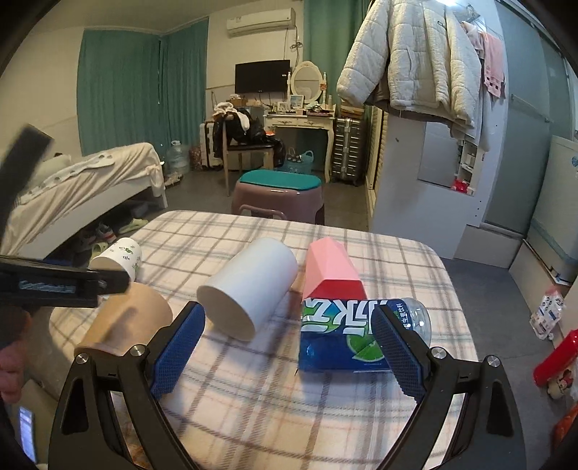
**Question:** Taking depth into account, what's the distance between the spot at (195, 194) and the spot at (447, 183)? Tell me briefly.
**Answer:** Approximately 2.09 m.

**Question:** Estimate the distance between the camera and the spot at (195, 194). Tell me briefly.
**Answer:** Roughly 2.01 m.

**Question:** How far back from the lens is the spot at (342, 173)? Tell me briefly.
**Answer:** Maybe 2.21 m.

**Question:** Compute the depth of the spot at (353, 427) in camera coordinates. Tell me briefly.
**Answer:** The camera is 0.13 m from the spot at (353, 427).

**Question:** What's the camera's distance to the spot at (269, 80)? Tell me briefly.
**Answer:** Depth: 2.20 m.

**Question:** Looking at this photo, what's the depth of the spot at (447, 183)? Tell me briefly.
**Answer:** The camera is 1.05 m from the spot at (447, 183).

**Question:** Give the depth of the spot at (461, 162) relative to the camera. Tell me briefly.
**Answer:** The spot at (461, 162) sits about 2.11 m away.

**Question:** Find the distance between the spot at (325, 110) and the camera. Tell me briefly.
**Answer:** Maybe 2.02 m.

